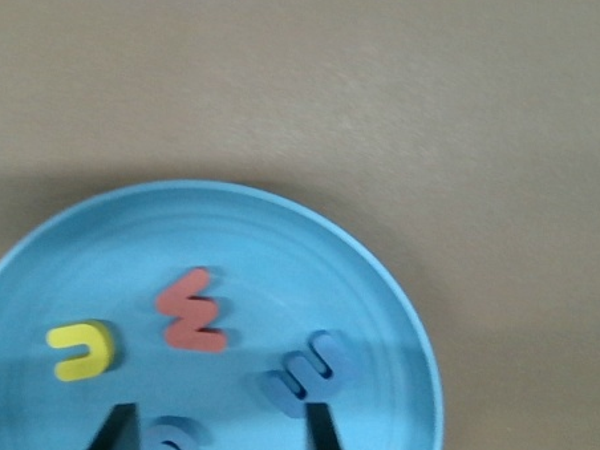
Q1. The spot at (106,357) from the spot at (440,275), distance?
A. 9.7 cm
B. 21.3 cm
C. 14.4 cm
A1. C

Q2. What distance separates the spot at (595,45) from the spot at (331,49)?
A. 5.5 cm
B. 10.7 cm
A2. B

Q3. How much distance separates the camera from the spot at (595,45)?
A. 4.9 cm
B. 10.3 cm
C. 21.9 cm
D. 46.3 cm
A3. C

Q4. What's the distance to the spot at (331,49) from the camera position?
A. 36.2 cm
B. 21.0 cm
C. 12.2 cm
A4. B

